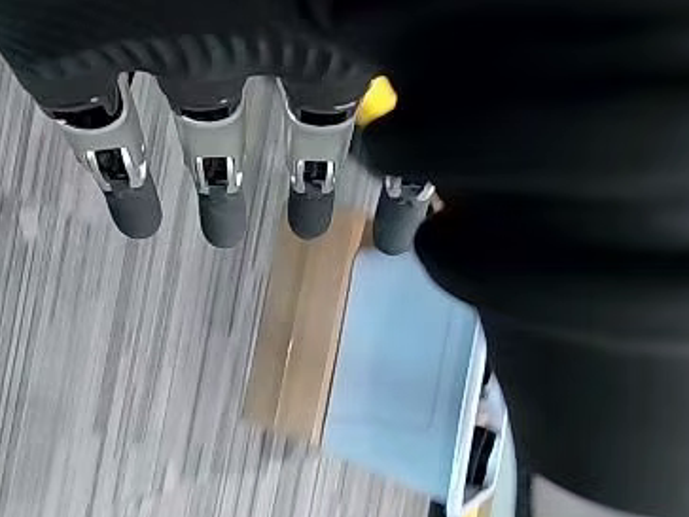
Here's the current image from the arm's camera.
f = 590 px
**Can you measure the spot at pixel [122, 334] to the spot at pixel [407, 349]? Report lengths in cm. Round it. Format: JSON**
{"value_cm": 46}

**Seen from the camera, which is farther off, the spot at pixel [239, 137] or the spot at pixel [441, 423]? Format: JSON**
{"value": "spot at pixel [441, 423]"}

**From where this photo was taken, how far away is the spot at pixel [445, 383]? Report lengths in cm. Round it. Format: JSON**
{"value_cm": 94}

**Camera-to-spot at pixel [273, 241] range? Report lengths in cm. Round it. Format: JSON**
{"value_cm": 107}

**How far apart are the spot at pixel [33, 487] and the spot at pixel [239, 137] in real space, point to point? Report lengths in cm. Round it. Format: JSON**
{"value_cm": 67}

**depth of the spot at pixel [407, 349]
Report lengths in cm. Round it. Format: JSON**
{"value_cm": 98}

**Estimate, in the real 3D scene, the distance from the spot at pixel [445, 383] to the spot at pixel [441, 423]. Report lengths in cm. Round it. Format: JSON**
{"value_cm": 6}

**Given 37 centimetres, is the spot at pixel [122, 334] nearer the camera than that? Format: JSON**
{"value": false}

